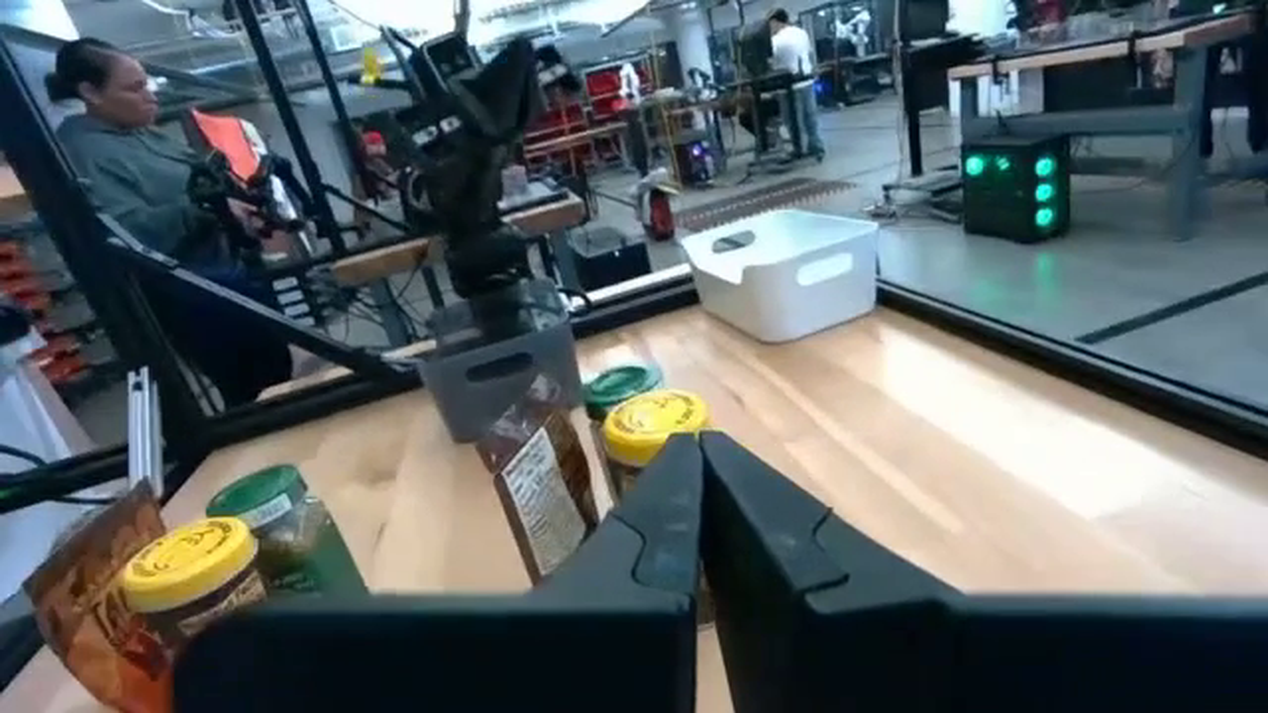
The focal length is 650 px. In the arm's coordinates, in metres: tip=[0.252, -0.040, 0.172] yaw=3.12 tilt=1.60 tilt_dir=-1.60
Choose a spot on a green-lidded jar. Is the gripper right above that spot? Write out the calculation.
Green-lidded jar: at (306, 563)
Where the gripper would land: below the image
Error right in the image ≈ -0.204 m
Error up in the image ≈ 0.173 m
Image right, in the arm's axes = (cos(yaw), sin(yaw)) = (cos(3.12), sin(3.12)) = (-1.000, 0.022)
Image up, in the arm's axes = (-sin(yaw), cos(yaw)) = (-0.022, -1.000)
Move = error right × image right + error up × image up = -0.204 × (-1.000, 0.022) + 0.173 × (-0.022, -1.000) = (0.200, -0.177) m
Target = tip + move = (0.252, -0.040) + (0.200, -0.177) = (0.452, -0.217) m
Distance to move = √(0.200² + (-0.177)²) = 0.267 m
Lined up (within 0.02 m)? 0.267 ≥ 0.02, so no
